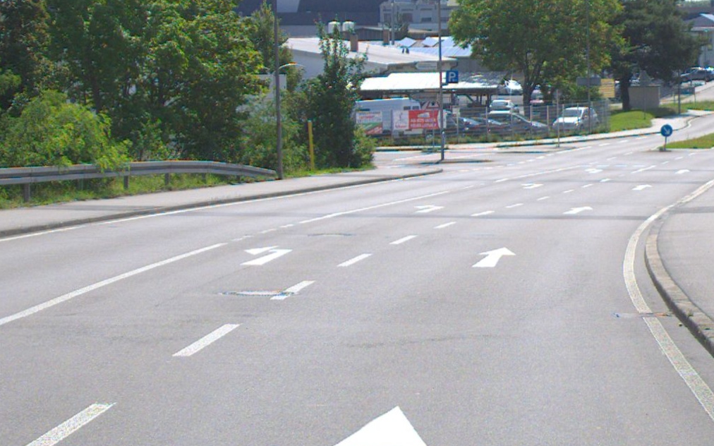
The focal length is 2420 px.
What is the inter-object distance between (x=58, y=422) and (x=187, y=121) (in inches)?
2157

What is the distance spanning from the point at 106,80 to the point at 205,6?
8093 millimetres

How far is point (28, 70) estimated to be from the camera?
5227cm

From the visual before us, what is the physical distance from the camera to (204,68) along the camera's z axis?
2657 inches

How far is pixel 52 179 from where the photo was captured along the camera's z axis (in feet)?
163

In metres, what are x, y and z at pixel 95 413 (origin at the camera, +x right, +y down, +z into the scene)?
(-1.41, 1.02, 13.12)

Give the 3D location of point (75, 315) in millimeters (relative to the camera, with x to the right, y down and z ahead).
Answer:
(-2293, 750, 19893)

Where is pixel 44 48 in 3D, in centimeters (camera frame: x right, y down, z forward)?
(-710, -394, 5522)

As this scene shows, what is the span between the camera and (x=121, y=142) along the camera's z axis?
55.0 m

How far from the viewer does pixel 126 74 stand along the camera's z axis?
6581cm

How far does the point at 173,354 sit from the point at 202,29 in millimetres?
49881

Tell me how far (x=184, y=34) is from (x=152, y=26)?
3.52 meters

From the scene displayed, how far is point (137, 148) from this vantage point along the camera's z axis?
179 ft

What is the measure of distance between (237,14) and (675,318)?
50.7 m

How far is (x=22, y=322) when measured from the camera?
19.0 metres

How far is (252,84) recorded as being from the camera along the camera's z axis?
69.5 meters

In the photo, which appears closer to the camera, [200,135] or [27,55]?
[27,55]

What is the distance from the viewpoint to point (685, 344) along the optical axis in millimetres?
17446

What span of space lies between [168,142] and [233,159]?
11.1 feet
